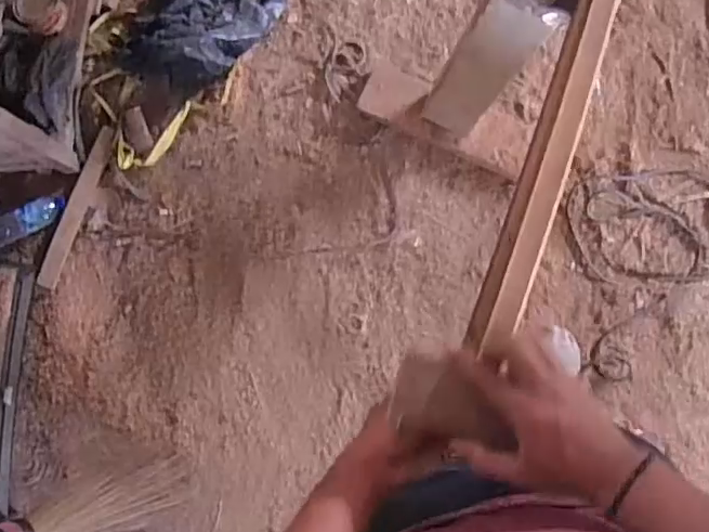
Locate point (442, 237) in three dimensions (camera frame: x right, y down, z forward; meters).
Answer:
(0.190, -0.062, 1.444)

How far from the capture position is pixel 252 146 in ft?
4.747

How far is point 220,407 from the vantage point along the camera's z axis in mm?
1394

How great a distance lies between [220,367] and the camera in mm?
1401

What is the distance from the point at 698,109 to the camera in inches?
57.02

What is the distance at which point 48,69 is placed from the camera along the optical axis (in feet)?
3.915

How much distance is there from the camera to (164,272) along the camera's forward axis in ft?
4.653

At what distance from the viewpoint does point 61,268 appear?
55.65 inches

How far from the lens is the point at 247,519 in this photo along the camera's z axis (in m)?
1.364

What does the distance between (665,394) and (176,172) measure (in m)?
1.207

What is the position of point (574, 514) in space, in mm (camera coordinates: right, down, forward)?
(177, 196, 487)

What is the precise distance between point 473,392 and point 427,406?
0.039 meters

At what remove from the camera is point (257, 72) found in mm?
1459

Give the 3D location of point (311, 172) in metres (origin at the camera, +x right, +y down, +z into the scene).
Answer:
(-0.094, -0.205, 1.441)
